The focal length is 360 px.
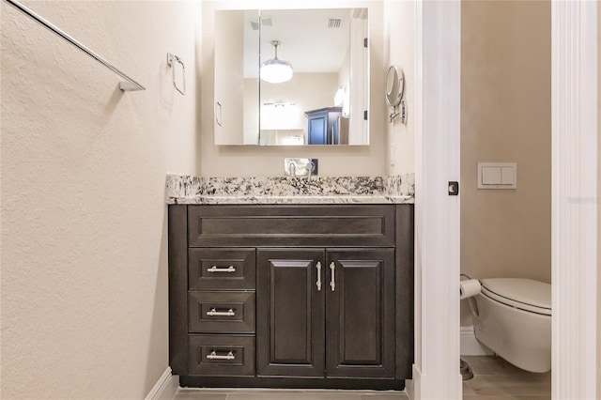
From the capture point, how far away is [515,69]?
2.00 m

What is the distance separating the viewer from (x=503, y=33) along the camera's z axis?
6.57 feet

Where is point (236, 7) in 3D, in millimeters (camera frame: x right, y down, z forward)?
(-379, -1132, 2143)

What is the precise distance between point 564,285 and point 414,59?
109 centimetres

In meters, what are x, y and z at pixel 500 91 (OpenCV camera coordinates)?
(1.11, -0.60, 2.01)

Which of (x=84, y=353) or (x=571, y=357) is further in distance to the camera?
(x=84, y=353)

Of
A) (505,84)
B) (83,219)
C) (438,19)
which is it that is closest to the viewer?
(83,219)

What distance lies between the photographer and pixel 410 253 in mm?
1558

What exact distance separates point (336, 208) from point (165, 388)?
103 centimetres

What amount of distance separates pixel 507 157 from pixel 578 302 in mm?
1475

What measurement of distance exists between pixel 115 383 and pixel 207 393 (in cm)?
62

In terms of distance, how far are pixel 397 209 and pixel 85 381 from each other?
1.23m

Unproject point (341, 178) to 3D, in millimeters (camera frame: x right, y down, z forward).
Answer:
(241, -125, 2145)

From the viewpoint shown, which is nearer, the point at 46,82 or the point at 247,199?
the point at 46,82

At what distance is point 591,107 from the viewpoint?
2.34 ft

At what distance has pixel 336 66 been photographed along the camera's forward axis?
2.15 meters

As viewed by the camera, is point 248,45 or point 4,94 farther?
point 248,45

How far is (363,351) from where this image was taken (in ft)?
5.11

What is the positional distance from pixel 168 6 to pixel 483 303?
202 centimetres

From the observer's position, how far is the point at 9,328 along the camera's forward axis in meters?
0.70

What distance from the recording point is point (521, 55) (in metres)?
2.00

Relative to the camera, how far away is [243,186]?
2.15 meters

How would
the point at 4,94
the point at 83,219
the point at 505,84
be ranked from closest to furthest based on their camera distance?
the point at 4,94 < the point at 83,219 < the point at 505,84
